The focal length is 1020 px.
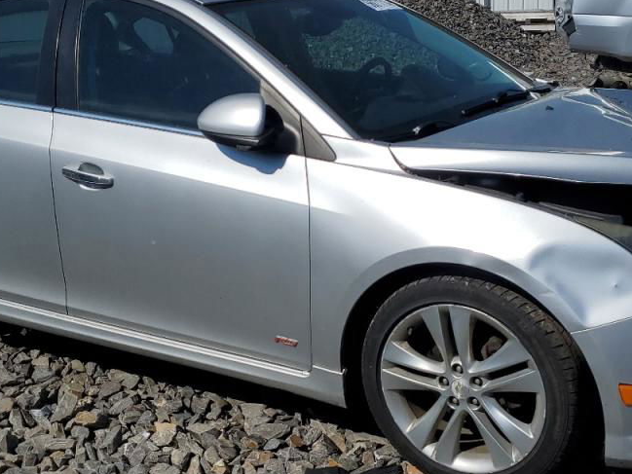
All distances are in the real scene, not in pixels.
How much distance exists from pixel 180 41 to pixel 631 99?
1.91 metres

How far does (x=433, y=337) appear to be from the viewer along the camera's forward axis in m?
3.27

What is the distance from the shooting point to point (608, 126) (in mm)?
3689

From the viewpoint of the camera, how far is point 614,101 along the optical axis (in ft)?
13.9

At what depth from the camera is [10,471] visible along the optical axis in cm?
368

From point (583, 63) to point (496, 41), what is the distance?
2005mm

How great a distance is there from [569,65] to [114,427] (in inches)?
430

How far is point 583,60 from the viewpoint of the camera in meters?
13.7

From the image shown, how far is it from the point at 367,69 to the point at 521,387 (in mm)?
1417

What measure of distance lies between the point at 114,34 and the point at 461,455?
2.08m

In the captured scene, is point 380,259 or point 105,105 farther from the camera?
point 105,105

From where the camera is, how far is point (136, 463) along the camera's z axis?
371cm

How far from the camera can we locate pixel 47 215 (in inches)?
157

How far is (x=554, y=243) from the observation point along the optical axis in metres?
3.03

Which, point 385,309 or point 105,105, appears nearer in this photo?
point 385,309

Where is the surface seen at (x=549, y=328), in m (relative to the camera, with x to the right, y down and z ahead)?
(0.70, 0.27, 3.05)

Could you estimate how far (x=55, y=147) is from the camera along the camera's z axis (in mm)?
3946

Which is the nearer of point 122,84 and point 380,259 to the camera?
point 380,259

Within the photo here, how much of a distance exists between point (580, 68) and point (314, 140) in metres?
10.4

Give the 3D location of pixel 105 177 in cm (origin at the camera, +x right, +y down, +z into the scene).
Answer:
(-78, -22, 380)

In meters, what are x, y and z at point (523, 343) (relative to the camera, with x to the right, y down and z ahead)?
(0.63, 0.32, 3.09)
